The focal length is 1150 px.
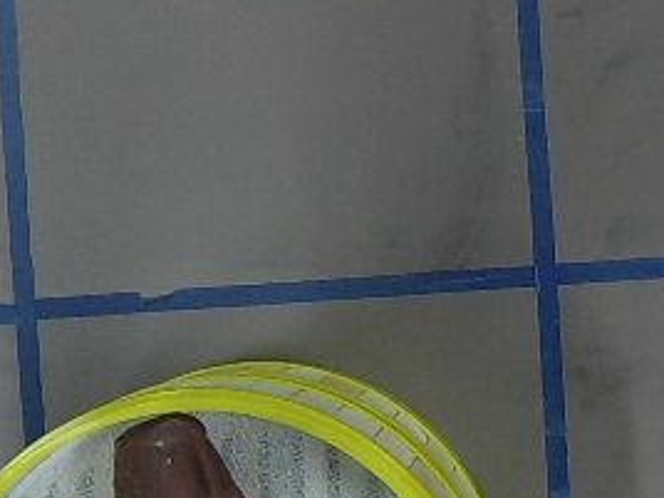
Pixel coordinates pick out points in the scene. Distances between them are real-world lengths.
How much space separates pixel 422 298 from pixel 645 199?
0.114 metres

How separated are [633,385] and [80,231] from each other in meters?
0.269

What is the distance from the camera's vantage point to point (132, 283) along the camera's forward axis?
561 mm

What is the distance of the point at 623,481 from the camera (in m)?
0.521

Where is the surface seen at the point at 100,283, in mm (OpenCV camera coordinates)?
(-107, 17, 564)

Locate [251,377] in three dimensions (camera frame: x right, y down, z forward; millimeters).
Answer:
(-32, 52, 470)

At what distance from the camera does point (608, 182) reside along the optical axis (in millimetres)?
522

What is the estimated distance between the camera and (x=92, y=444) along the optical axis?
1.551ft

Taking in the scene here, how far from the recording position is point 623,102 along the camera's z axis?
52.1 cm

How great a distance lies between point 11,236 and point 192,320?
9.4cm

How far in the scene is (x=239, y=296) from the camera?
552 mm

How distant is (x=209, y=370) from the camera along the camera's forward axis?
53.8cm

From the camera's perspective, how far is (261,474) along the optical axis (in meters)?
0.463

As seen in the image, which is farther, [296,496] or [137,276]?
[137,276]

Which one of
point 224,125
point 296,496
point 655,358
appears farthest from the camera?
point 224,125

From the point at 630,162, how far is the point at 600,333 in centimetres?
8.1

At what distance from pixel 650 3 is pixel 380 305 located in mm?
189

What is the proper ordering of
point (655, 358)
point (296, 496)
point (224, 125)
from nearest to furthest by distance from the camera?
point (296, 496)
point (655, 358)
point (224, 125)

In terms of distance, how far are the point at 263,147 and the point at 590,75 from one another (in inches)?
6.16

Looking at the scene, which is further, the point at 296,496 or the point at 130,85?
the point at 130,85

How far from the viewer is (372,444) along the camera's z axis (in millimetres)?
420

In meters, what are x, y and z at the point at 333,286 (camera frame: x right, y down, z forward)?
(0.001, 0.018, 0.544)

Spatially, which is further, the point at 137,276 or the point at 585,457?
the point at 137,276
